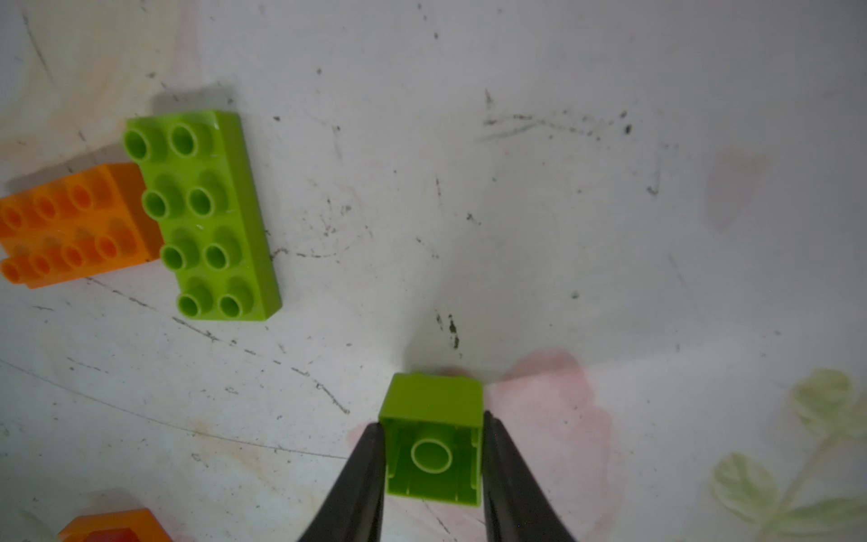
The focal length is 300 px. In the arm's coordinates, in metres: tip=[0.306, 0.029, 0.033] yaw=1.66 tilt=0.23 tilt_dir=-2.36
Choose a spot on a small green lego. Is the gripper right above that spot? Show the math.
Small green lego: pixel (432, 441)
Spot straight below the gripper: (431, 438)
Offset right in the image ≈ 0.001 m
Offset up in the image ≈ 0.001 m
Image right, in the arm's axes = (cos(yaw), sin(yaw)) = (cos(1.66), sin(1.66)) = (-0.089, 0.996)
Image up, in the arm's axes = (-sin(yaw), cos(yaw)) = (-0.996, -0.089)
Move = offset right * image right + offset up * image up = 0.001 * (-0.089, 0.996) + 0.001 * (-0.996, -0.089) = (-0.001, 0.001) m
New position = tip + move = (0.306, 0.029) + (-0.001, 0.001) = (0.305, 0.030) m
Distance to move = sqrt((-0.001)^2 + 0.001^2) = 0.001 m
Lined up (within 0.02 m)? 0.001 < 0.02, so yes
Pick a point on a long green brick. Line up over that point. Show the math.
Long green brick: pixel (206, 216)
Spot straight below the gripper: (431, 438)
Offset right in the image ≈ -0.069 m
Offset up in the image ≈ 0.062 m
Image right, in the arm's axes = (cos(yaw), sin(yaw)) = (cos(1.66), sin(1.66)) = (-0.089, 0.996)
Image up, in the arm's axes = (-sin(yaw), cos(yaw)) = (-0.996, -0.089)
Move = offset right * image right + offset up * image up = -0.069 * (-0.089, 0.996) + 0.062 * (-0.996, -0.089) = (-0.056, -0.074) m
New position = tip + move = (0.306, 0.029) + (-0.056, -0.074) = (0.250, -0.045) m
Distance to move = sqrt((-0.056)^2 + (-0.074)^2) = 0.093 m
Already lined up (within 0.02 m)? 0.093 >= 0.02, so no
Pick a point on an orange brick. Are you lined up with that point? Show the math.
Orange brick: pixel (69, 225)
Spot straight below the gripper: (431, 438)
Offset right in the image ≈ -0.127 m
Offset up in the image ≈ 0.058 m
Image right, in the arm's axes = (cos(yaw), sin(yaw)) = (cos(1.66), sin(1.66)) = (-0.089, 0.996)
Image up, in the arm's axes = (-sin(yaw), cos(yaw)) = (-0.996, -0.089)
Move = offset right * image right + offset up * image up = -0.127 * (-0.089, 0.996) + 0.058 * (-0.996, -0.089) = (-0.046, -0.132) m
New position = tip + move = (0.306, 0.029) + (-0.046, -0.132) = (0.260, -0.103) m
Distance to move = sqrt((-0.046)^2 + (-0.132)^2) = 0.140 m
Lined up (within 0.02 m)? 0.140 >= 0.02, so no
